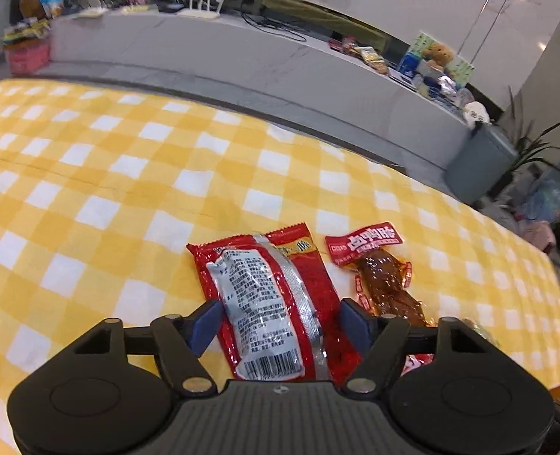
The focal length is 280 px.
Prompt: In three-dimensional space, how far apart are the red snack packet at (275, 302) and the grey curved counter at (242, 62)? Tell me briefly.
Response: Estimated: 127.3 cm.

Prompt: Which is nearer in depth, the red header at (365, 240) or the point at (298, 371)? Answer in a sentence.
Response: The point at (298, 371) is nearer the lens.

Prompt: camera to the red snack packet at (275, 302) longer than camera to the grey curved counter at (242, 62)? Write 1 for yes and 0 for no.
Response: 0

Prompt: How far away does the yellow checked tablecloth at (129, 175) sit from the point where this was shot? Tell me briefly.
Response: Looks like 20.9 cm.

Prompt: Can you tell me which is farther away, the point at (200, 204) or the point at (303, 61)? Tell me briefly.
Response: the point at (303, 61)

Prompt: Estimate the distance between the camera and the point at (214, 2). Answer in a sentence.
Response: It's 103.4 cm away.

